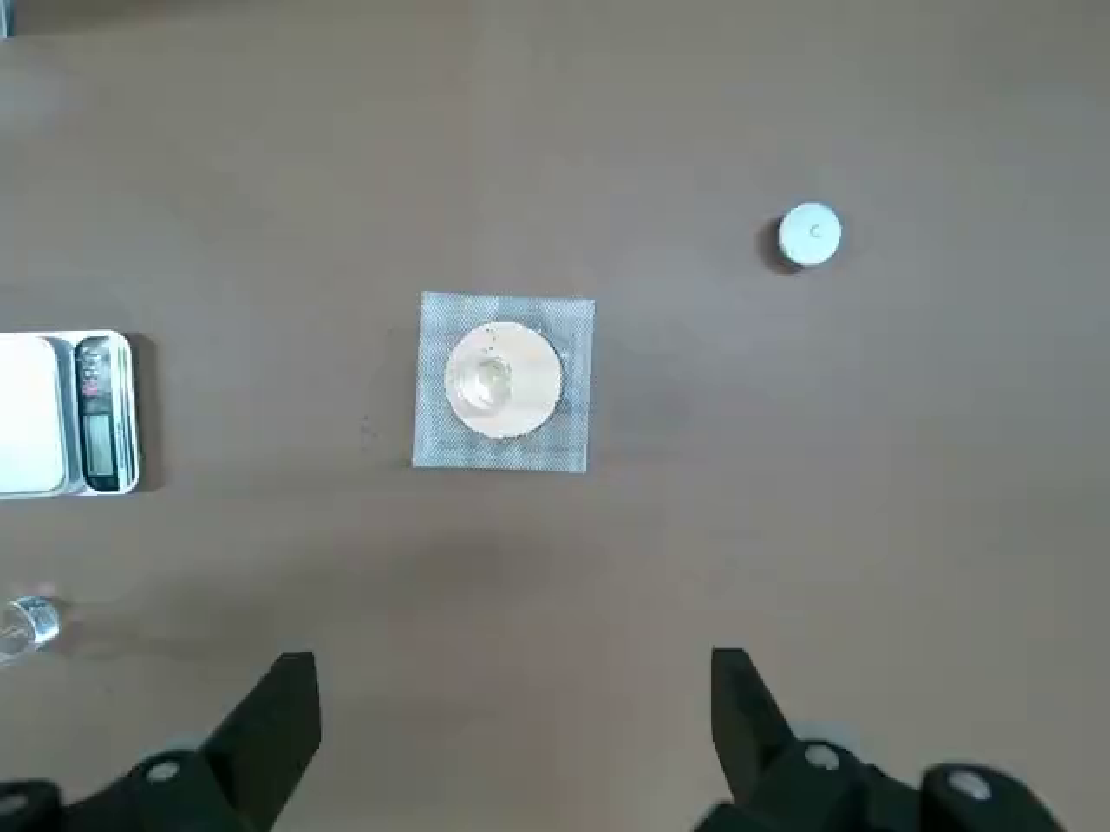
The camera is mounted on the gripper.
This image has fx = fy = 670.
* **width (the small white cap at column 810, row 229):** 52 mm
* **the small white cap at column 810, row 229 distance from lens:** 562 mm
